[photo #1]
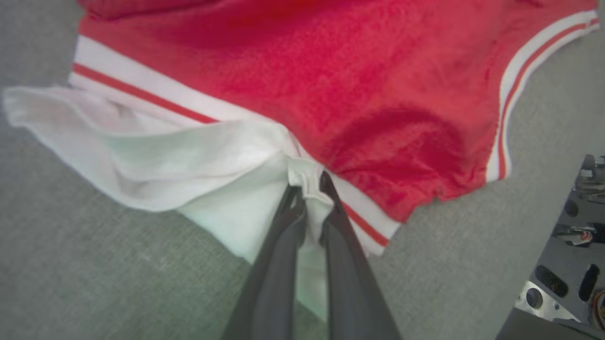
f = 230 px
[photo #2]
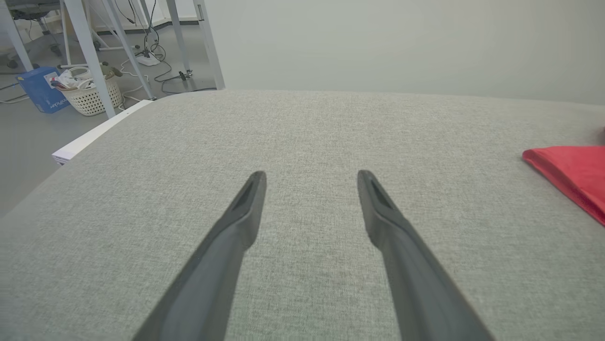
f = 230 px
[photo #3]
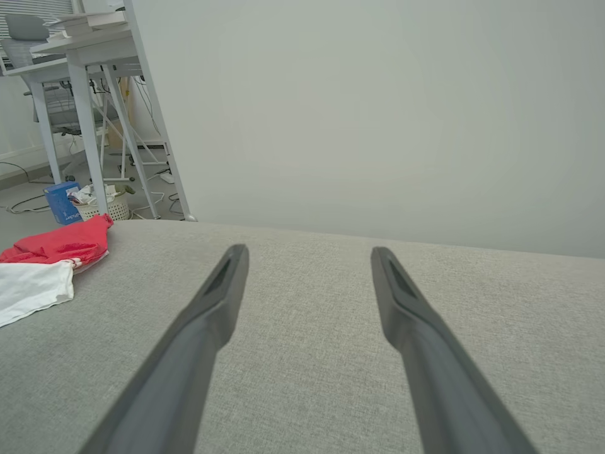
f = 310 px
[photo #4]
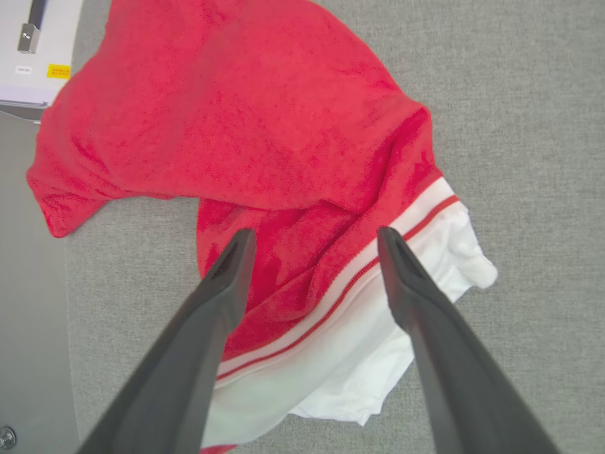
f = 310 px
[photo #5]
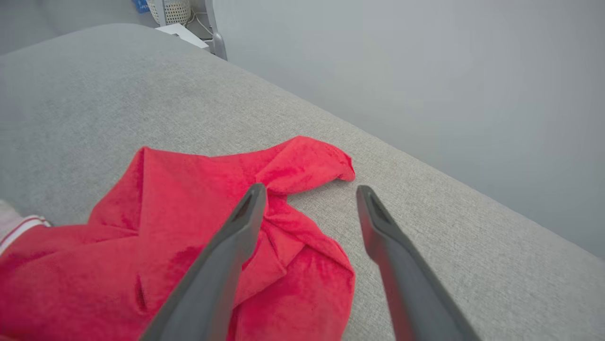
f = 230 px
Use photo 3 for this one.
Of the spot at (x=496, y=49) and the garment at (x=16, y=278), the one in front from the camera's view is the garment at (x=16, y=278).
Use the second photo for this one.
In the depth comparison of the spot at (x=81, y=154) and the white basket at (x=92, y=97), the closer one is the spot at (x=81, y=154).
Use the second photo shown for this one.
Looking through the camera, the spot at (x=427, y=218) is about 7 in away.
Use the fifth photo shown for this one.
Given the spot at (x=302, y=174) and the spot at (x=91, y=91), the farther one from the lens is the spot at (x=91, y=91).
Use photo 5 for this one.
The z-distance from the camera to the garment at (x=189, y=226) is 6 in.
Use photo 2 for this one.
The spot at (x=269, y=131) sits 11 in from the camera.
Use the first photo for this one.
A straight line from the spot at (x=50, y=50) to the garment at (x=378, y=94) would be 6 in long.
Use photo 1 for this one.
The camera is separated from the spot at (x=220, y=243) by 4 in.
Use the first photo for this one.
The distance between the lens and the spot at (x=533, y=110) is 5 in.
